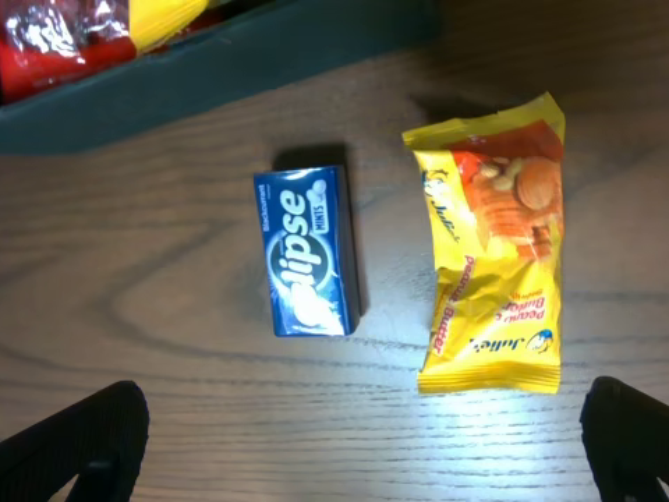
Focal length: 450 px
After the wrist spins the camera half a turn around its viewing axis, where would the dark blue snack packet at (301, 195) be relative to the peanut-butter packet at (491, 158): left or right? Answer: right
To move the peanut-butter packet at (491, 158) off the picture by the shortest route, should it be slid left or right? Answer: right
